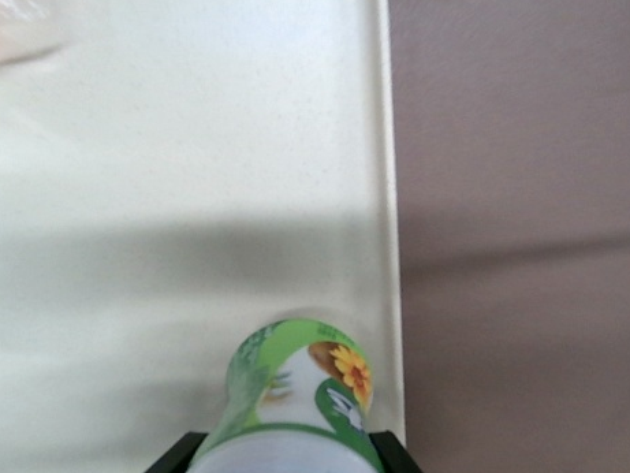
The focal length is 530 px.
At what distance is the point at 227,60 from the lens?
0.205 meters

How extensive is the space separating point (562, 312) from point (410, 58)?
0.122 m

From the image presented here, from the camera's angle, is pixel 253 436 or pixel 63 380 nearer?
pixel 253 436

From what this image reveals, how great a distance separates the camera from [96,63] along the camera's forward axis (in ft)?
0.677

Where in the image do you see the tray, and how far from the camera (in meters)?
(159,183), 0.214 meters

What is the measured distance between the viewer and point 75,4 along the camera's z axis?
0.203 metres

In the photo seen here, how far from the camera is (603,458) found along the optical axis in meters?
0.231

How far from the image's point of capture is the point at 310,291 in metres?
0.219

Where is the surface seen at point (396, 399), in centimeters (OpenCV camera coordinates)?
(3.6, 7.1, 22.5)

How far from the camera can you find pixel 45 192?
216mm

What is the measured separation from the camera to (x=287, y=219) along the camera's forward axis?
214 mm

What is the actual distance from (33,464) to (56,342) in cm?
6.3

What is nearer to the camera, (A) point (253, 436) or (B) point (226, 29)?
(A) point (253, 436)

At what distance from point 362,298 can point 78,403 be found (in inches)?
5.32

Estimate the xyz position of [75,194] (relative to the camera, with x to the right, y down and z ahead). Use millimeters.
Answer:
(-97, -17, 216)

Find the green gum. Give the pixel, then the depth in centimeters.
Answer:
(291,472), 11.4 centimeters

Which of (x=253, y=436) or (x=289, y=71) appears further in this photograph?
(x=289, y=71)

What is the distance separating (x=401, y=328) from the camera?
0.222 metres

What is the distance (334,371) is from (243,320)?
0.209 ft
